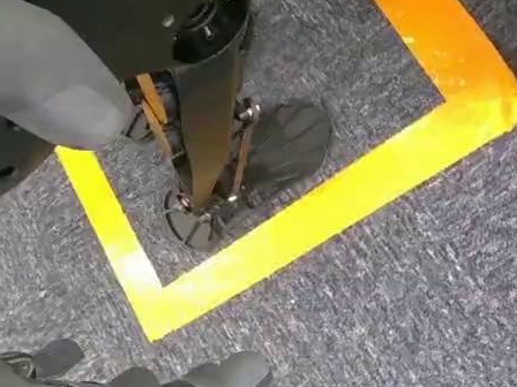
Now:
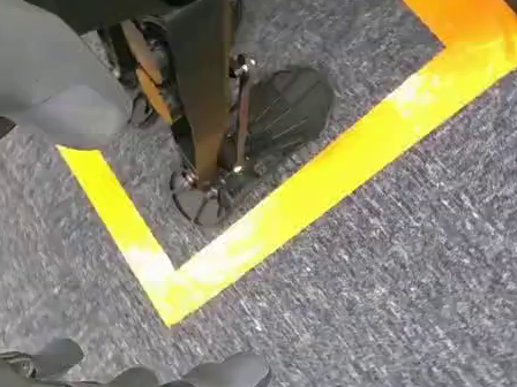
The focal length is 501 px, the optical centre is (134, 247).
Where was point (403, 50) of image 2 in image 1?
[404, 98]
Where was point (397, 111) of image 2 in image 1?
[392, 157]
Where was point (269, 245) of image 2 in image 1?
[257, 274]
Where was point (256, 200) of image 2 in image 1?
[248, 229]
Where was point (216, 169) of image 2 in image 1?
[211, 197]
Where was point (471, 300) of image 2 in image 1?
[445, 349]
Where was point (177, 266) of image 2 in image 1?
[164, 283]
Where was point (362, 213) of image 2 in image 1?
[350, 253]
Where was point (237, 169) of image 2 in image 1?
[231, 199]
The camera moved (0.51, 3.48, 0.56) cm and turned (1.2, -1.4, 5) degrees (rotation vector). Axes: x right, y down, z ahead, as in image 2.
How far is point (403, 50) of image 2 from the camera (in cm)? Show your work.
Match in image 1: (404, 98)
Lens distortion: small
With the camera's turn undone = (404, 98) rotated by (-1.2, 1.4, -5) degrees = (404, 84)
Parallax in y = 84 - 50 = 34 px
Pixels from centre = 84 - 247 = -163 px
Depth = (focal length · move down - pixels from centre · move ahead) / parallax = (501 · 3.48 - (-163) · 0.56) / 34 = (1743.48 - (-91.28)) / 34 = 1834.76 / 34 = 54.0 cm
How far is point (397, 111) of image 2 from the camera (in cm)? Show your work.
Match in image 1: (392, 157)
Lens distortion: small
With the camera's turn undone = (392, 157) rotated by (-1.2, 1.4, -5) degrees = (398, 144)
Parallax in y = 144 - 111 = 33 px
Pixels from centre = 144 - 247 = -103 px
Depth = (focal length · move down - pixels from centre · move ahead) / parallax = (501 · 3.48 - (-103) · 0.56) / 33 = (1743.48 - (-57.68)) / 33 = 1801.16 / 33 = 54.6 cm
